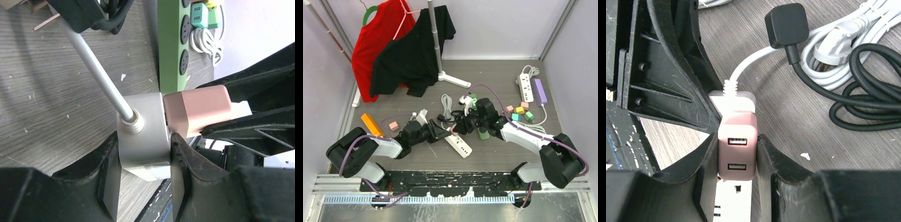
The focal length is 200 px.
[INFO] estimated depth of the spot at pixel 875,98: 7 inches
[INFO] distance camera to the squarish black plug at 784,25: 7 inches
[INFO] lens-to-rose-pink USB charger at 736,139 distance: 5 inches
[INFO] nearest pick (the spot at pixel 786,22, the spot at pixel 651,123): the spot at pixel 786,22
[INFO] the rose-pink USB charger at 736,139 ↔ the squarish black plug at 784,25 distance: 5 inches
